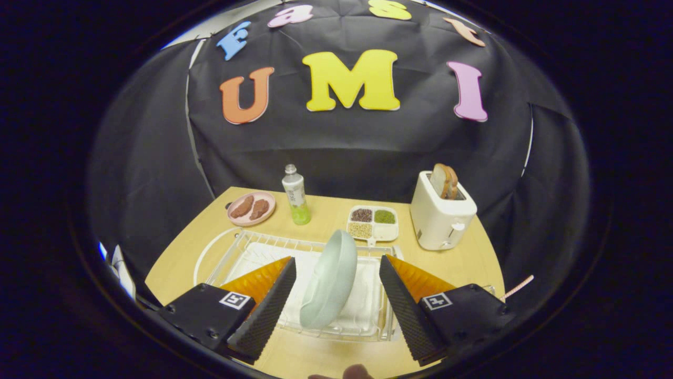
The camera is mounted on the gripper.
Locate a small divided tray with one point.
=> (373, 222)
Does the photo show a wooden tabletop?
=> Yes.
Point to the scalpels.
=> Can't see any scalpels.
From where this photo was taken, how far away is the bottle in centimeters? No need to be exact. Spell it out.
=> Forty-seven centimetres.
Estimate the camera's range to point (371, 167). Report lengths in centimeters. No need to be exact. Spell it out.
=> Sixty-six centimetres.
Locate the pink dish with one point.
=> (251, 208)
